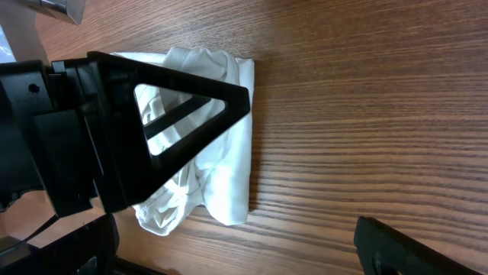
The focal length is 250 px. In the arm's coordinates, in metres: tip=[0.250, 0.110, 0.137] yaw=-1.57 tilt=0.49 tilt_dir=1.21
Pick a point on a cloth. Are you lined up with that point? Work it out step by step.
Cloth: pixel (209, 183)
Going straight down, the gripper lands at: (316, 137)
Offset right in the image ~ -0.099 m
Offset up in the image ~ -0.055 m
Image right, in the arm's axes = (cos(yaw), sin(yaw)) = (cos(-1.57), sin(-1.57)) = (0.001, -1.000)
Image up, in the arm's axes = (-sin(yaw), cos(yaw)) = (1.000, 0.001)
Move = offset right * image right + offset up * image up = -0.099 * (0.001, -1.000) + (-0.055) * (1.000, 0.001) = (-0.055, 0.099) m
Goal = tip + move = (0.250, 0.110) + (-0.055, 0.099) = (0.195, 0.209) m
Distance to move = sqrt((-0.055)**2 + 0.099**2) = 0.113 m
Lined up (within 0.02 m)? 0.113 >= 0.02, so no
